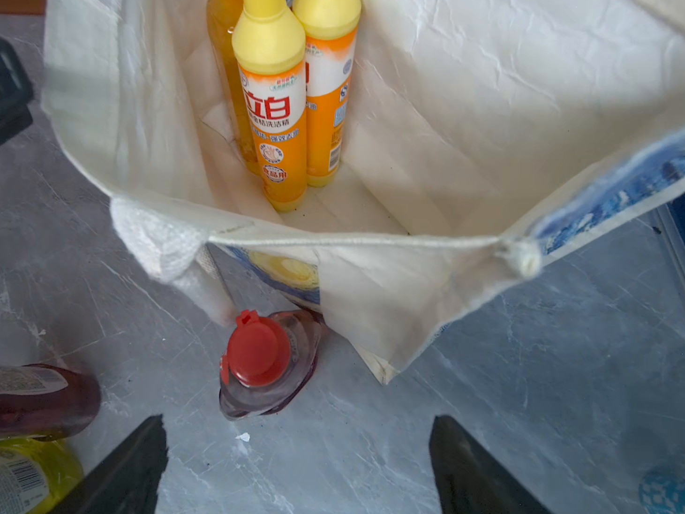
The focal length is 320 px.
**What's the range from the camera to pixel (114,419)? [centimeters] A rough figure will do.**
It's about 29 cm away.

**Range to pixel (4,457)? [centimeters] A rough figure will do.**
Around 22 cm.

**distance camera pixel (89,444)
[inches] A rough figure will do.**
It's about 11 in away.

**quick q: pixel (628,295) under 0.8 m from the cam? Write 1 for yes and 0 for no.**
1

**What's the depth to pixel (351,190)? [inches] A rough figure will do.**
It's 16 in away.

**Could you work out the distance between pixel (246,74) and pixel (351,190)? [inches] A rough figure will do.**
Roughly 8 in.

